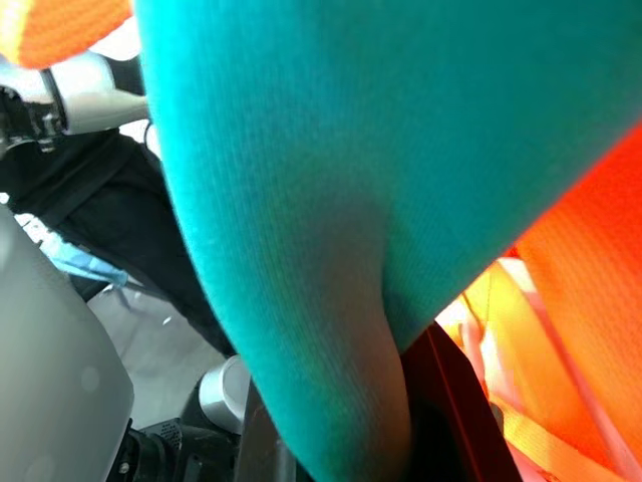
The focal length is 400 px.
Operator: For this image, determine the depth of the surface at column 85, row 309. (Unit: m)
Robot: 0.243 m
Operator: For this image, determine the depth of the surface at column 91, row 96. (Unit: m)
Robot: 0.326 m
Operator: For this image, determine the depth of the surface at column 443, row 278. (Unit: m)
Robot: 0.061 m
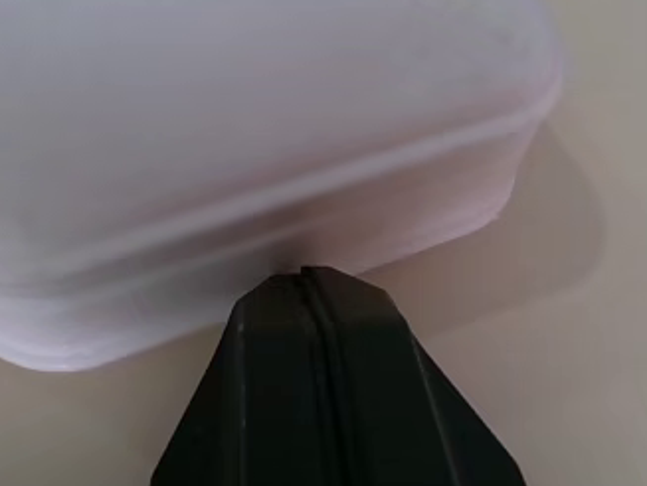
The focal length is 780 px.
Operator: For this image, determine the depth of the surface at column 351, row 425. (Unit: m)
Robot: 0.064 m
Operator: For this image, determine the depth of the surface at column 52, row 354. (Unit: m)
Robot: 0.094 m
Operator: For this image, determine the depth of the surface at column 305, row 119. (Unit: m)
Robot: 0.084 m
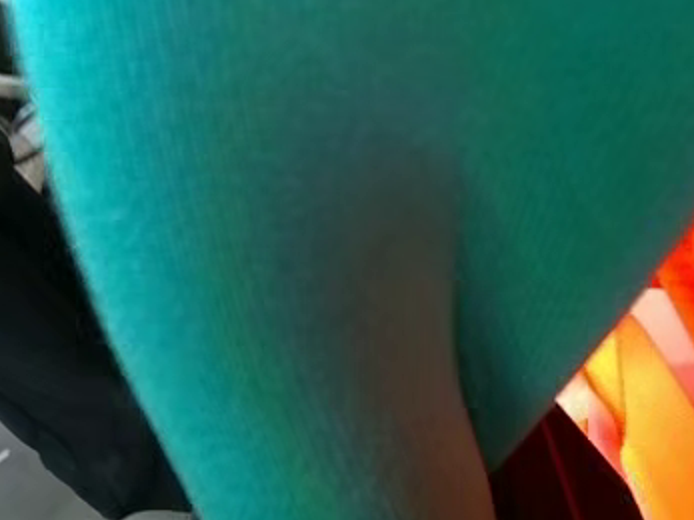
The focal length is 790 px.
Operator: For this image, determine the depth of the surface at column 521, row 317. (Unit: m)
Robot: 0.061 m
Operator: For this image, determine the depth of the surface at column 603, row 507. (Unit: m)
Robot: 0.066 m
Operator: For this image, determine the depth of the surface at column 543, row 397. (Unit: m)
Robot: 0.064 m
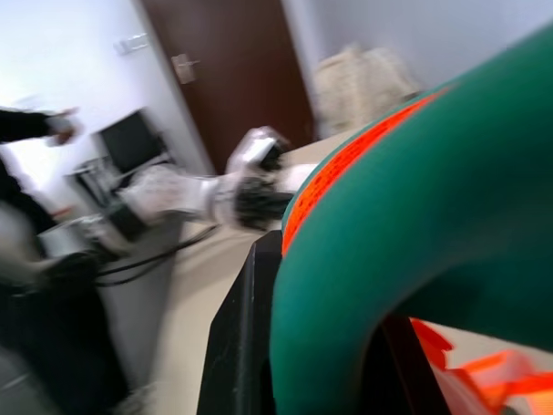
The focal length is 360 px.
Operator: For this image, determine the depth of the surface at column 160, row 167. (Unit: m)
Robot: 0.470 m
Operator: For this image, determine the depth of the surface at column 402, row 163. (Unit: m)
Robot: 0.054 m
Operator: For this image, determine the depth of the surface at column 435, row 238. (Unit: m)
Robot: 0.054 m
